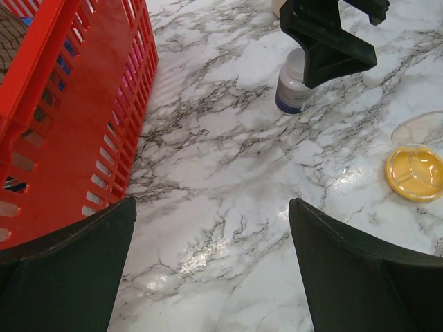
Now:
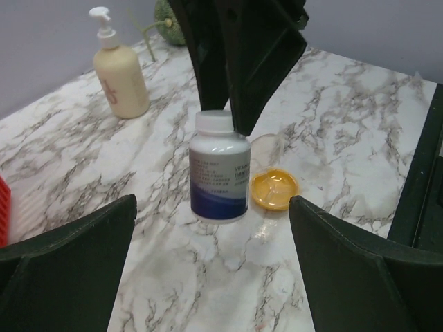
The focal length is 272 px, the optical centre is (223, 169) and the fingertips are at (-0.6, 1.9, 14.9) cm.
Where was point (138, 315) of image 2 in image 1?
[230, 224]
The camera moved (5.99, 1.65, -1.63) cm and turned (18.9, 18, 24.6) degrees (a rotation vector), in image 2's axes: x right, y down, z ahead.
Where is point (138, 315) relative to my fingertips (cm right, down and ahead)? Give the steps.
In image 1: (230, 224)
Lens distortion: small
Without the rotation = (230, 224) rotated by (-18.9, -18, -24.6) degrees = (188, 339)
Disparity in x = 188 − 138 = 50 px
Pixels from centre = 188 − 223 = -35 px
Depth = (focal length × move right − pixels from centre × move ahead) / disparity = (272 × 5.99 − (-35) × (-1.63)) / 50 = (1629.28 − 57.05) / 50 = 1572.23 / 50 = 31.4 cm
Right of the camera ≈ -9.9 cm
Down from the camera ≈ 17.0 cm
Offset = (right, down, depth) − fingertips = (-9.9, 17.0, 31.4) − (-0.6, 1.9, 14.9) = (-9.3, 15.1, 16.5) cm
Between the fingers? no
